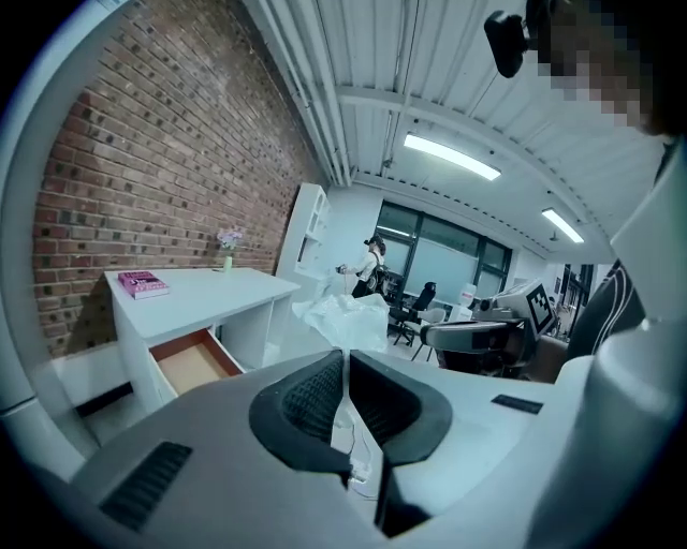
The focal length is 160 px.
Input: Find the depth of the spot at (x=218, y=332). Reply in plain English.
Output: From where the picture was taken, the spot at (x=218, y=332) is about 1.199 m away.
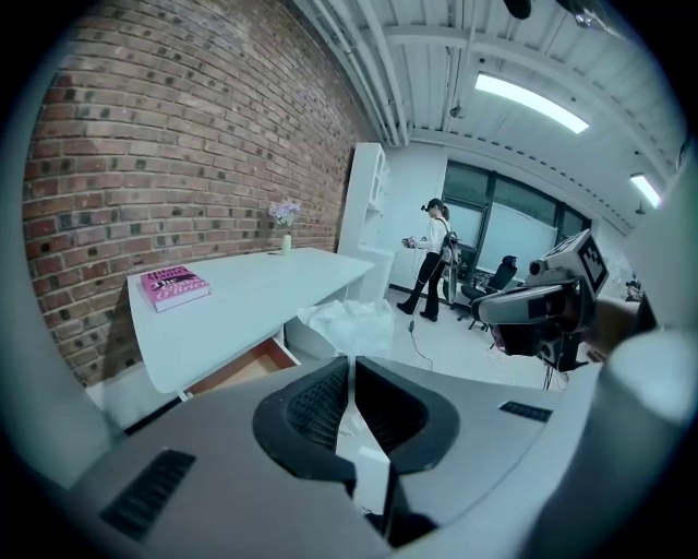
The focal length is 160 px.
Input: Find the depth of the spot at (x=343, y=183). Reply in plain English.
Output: From where the picture was taken, the spot at (x=343, y=183) is about 1.767 m away.
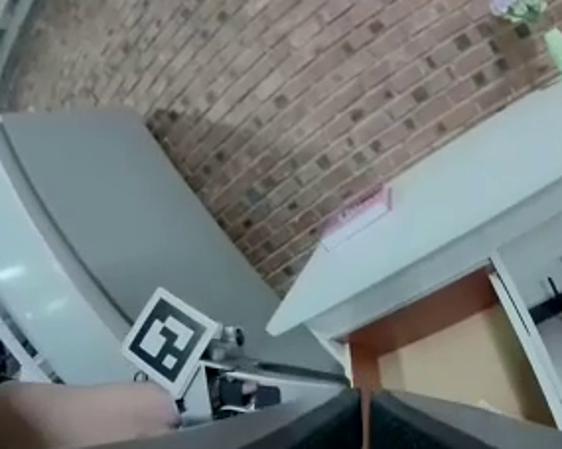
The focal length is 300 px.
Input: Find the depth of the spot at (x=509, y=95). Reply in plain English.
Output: From where the picture was taken, the spot at (x=509, y=95) is about 0.695 m away.
